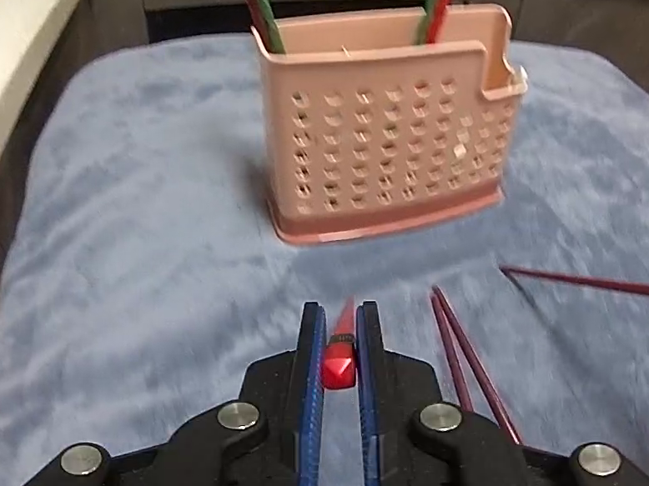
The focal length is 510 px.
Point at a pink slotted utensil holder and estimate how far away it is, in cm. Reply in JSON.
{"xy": [387, 132], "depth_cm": 33.3}
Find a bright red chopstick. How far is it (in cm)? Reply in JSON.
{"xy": [600, 283], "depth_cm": 34.7}
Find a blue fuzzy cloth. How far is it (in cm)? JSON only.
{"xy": [151, 275], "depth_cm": 34.3}
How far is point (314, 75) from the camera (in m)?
0.29
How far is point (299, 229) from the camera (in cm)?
37.0
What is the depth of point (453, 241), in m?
0.38
